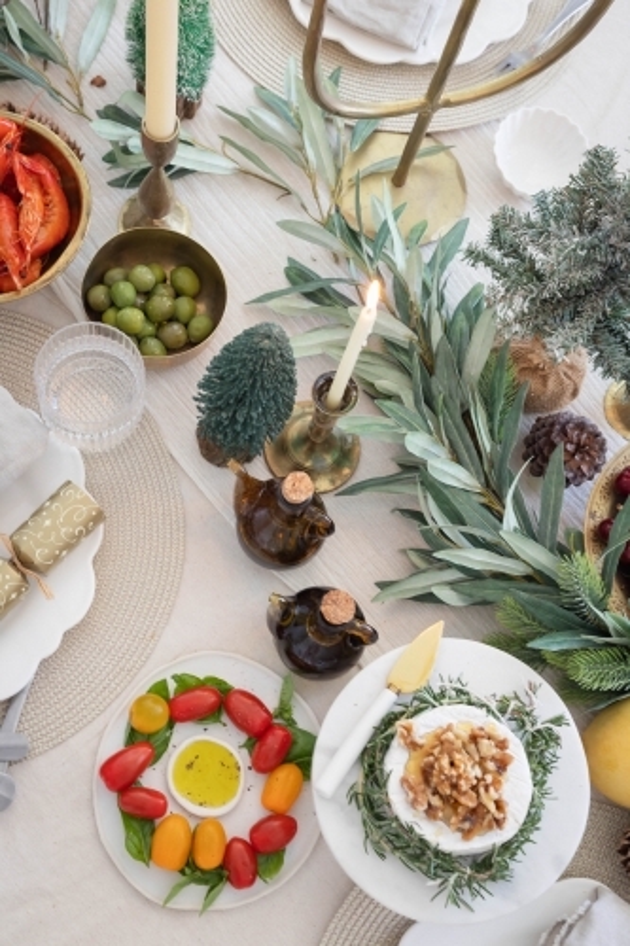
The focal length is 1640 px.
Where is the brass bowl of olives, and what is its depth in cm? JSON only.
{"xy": [157, 294], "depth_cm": 135.3}
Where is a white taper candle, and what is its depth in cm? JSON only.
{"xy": [354, 349], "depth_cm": 118.0}
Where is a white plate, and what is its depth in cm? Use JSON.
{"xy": [394, 871], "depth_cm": 122.1}
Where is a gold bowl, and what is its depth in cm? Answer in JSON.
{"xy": [167, 260], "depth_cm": 138.1}
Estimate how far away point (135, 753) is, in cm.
127.8
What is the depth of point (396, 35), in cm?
144.5
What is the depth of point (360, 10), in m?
1.438
